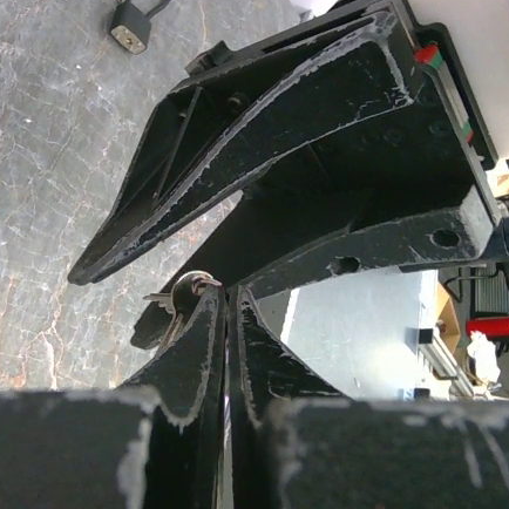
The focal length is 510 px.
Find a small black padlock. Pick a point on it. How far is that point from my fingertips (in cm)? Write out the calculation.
Where the fingertips would meet: pixel (226, 292), depth ≈ 14.9 cm
Small black padlock: pixel (130, 28), depth ≈ 43.5 cm
Ahead = object depth - fingertip depth = 43.5 - 14.9 = 28.6 cm
Right of the fingertips ≈ -8.6 cm
Down from the fingertips ≈ -19.1 cm
Straight-line distance = √(ahead² + right² + down²) = √(28.6² + (-8.6)² + (-19.1)²) = 35.5 cm
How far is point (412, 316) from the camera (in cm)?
89.9
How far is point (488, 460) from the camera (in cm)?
3.1
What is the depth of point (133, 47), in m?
0.45
